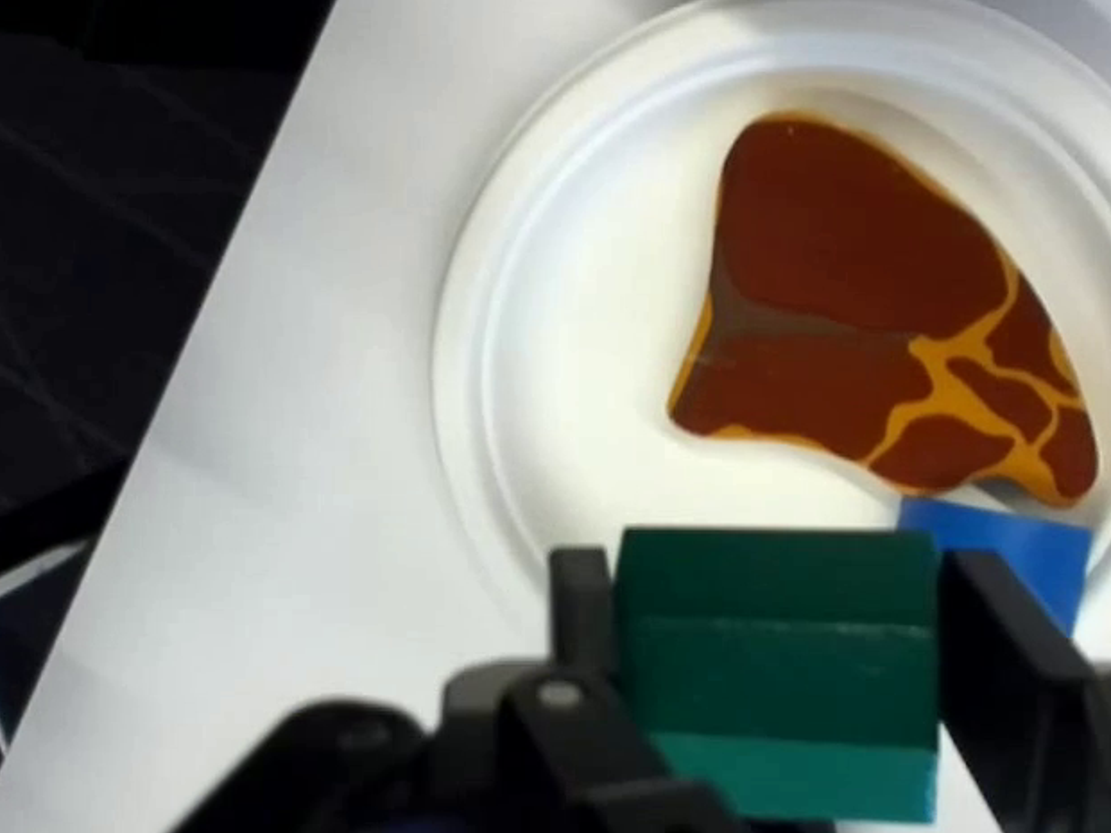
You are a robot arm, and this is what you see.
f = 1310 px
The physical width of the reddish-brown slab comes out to seven centimetres.
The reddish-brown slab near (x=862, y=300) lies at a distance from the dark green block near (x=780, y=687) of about ten centimetres.
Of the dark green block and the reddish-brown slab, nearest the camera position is the dark green block.
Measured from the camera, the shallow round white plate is twenty-seven centimetres away.
